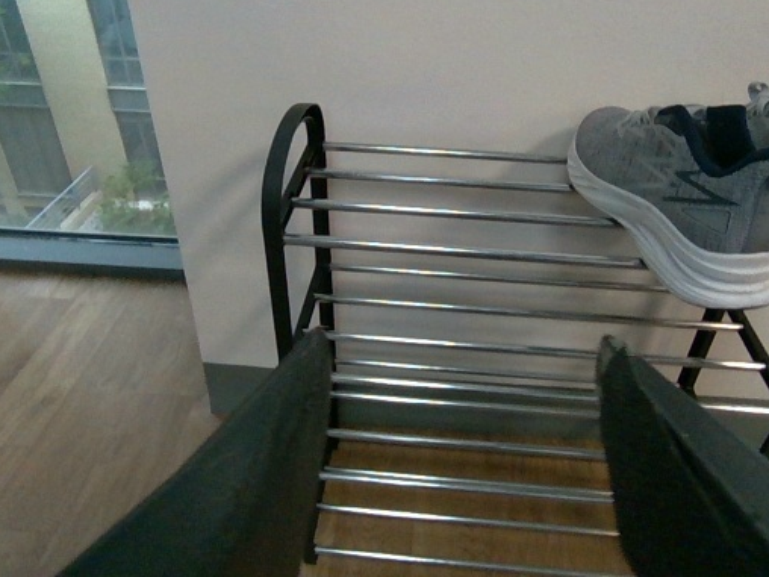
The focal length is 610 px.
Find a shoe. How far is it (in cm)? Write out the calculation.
Position in the image: (680, 174)
Edges: (685, 108), (685, 299)
Apparent span = 299 - 108 = 191 px
Real span ≈ 13.2 cm
Depth = focal length × real span / apparent span = 610 × 13.2 / 191 = 42.2 cm
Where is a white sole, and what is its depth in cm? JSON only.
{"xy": [703, 277], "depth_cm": 37.1}
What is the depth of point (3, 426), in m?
0.897
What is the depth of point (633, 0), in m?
0.529
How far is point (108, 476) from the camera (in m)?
0.822
